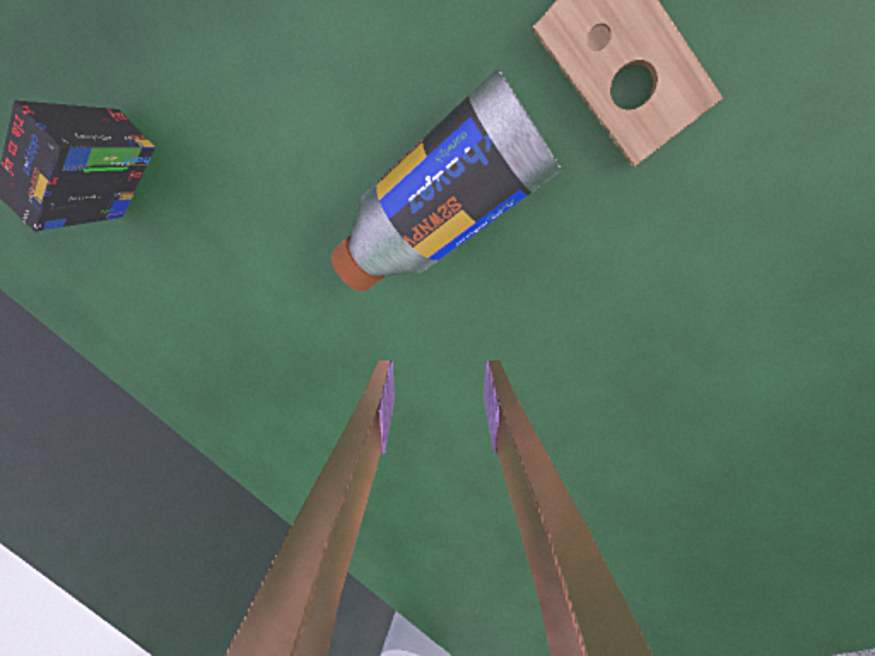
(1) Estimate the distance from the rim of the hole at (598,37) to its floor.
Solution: 0.4 centimetres.
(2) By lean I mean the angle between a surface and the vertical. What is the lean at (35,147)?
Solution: 90 degrees.
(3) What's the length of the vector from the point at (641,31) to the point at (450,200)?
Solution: 10.3 centimetres.
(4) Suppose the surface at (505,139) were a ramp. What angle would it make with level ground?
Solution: 2 degrees.
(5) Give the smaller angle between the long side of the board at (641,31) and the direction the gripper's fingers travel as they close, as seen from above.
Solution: 47 degrees.
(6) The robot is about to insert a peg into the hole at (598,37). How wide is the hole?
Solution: 1.0 centimetres.
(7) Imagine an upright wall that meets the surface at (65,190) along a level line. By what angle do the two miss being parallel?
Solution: 0 degrees.
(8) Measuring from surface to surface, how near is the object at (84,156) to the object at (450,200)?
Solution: 15.2 centimetres.
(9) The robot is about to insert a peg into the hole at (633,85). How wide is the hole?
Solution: 1.9 centimetres.
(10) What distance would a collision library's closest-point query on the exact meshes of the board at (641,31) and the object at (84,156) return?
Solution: 24.7 centimetres.
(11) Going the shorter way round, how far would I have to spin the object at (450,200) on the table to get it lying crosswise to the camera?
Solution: 38 degrees.
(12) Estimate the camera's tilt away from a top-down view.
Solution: 30 degrees.
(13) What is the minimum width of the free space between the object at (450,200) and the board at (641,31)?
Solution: 2.1 centimetres.
